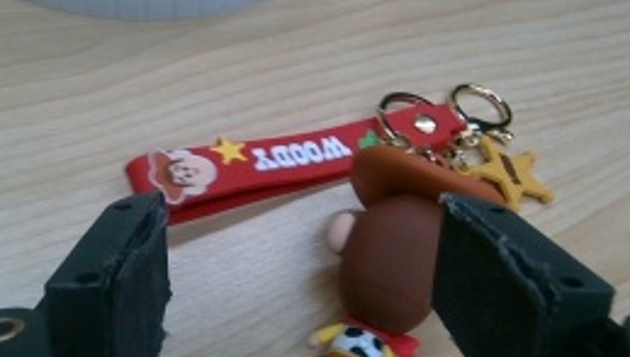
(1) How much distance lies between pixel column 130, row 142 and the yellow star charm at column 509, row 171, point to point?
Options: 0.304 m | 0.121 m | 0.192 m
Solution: 0.121 m
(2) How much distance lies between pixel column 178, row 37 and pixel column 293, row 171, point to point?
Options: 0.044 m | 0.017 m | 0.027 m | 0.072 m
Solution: 0.072 m
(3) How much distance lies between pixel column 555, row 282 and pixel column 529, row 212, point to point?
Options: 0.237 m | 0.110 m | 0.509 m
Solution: 0.110 m
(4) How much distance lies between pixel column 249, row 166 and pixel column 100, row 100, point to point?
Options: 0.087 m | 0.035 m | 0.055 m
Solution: 0.055 m
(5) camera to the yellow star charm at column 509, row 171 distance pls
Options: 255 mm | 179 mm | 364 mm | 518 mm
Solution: 179 mm
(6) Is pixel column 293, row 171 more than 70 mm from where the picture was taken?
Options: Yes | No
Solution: Yes
